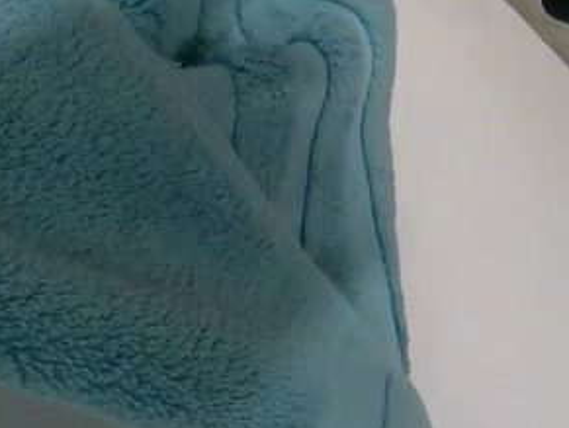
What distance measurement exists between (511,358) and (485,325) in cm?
2.1

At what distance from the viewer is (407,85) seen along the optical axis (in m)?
0.486

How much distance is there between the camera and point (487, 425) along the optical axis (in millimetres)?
378

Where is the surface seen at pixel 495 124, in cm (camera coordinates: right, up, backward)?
(14.0, 6.0, -51.8)

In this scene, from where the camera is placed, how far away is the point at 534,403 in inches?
15.85

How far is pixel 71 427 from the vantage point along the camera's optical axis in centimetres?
26.9

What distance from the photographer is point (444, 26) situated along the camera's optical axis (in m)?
0.555

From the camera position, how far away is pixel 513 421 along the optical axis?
1.275ft

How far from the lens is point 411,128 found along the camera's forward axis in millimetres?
463

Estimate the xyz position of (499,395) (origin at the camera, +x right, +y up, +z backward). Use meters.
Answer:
(0.107, -0.091, -0.392)

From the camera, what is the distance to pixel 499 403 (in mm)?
390

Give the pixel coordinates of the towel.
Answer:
[126, 204]
